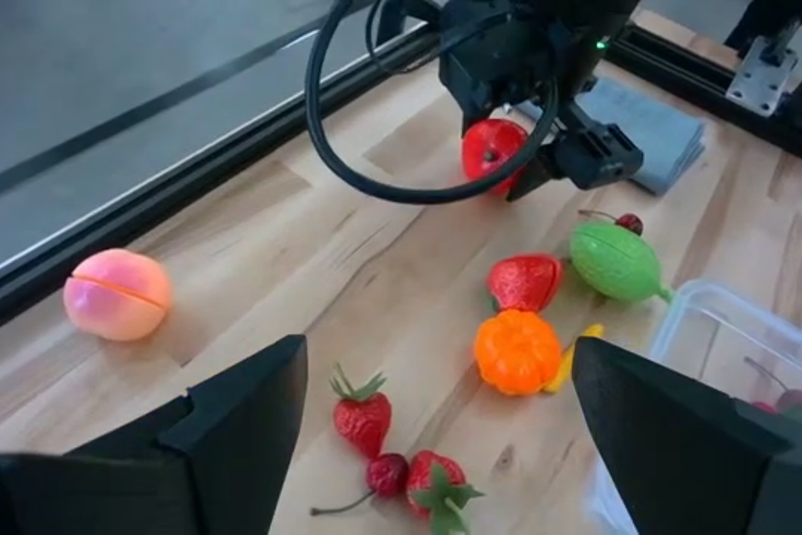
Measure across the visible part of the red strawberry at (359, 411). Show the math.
Actual size ≈ 3.1 cm
Edges: (332, 414), (390, 409)
Size in the image = √((390 - 332)² + (414 - 409)²) = 58 px
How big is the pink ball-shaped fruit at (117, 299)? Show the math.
Actual size ≈ 5.0 cm
Edges: (117, 250), (117, 339)
Size in the image = 339 - 250 = 89 px
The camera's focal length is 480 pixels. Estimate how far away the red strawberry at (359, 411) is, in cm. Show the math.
Depth = focal length · actual size / size in the image = 480 · 3.1 / 58 = 25.7 cm
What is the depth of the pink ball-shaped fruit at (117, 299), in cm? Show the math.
Depth = focal length · actual size / size in the image = 480 · 5.0 / 89 = 27.0 cm
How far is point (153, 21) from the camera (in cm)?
189.5
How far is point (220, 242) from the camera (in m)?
0.337
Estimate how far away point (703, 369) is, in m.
0.335
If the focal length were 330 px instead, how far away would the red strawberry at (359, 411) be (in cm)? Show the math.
Depth = focal length · actual size / size in the image = 330 · 3.1 / 58 = 17.6 cm
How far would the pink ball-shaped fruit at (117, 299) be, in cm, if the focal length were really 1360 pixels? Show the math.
Depth = focal length · actual size / size in the image = 1360 · 5.0 / 89 = 76.4 cm
